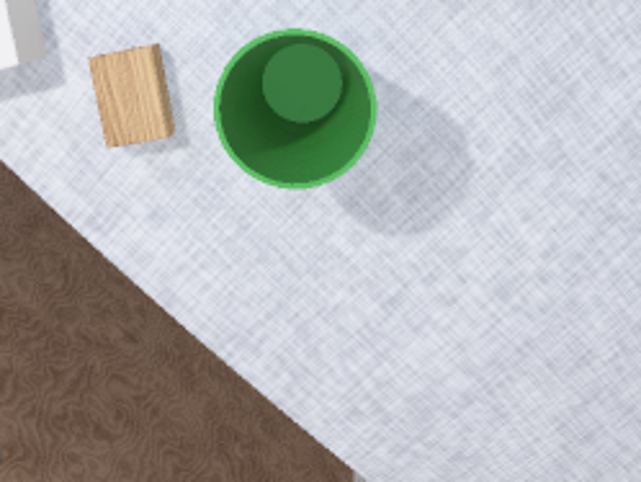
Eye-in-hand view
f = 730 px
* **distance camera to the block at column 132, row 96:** 17.4 inches
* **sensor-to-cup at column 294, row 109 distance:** 18.4 inches
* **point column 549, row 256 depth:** 19.8 inches
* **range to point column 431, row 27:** 17.8 inches
